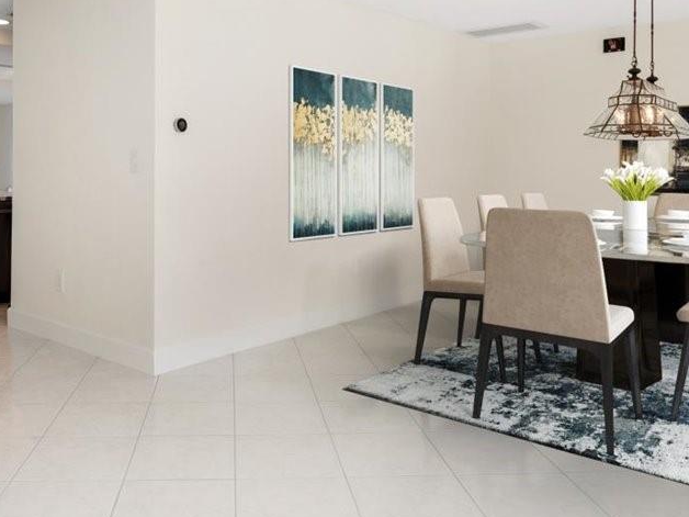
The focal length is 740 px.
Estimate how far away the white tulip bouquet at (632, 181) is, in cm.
399.0
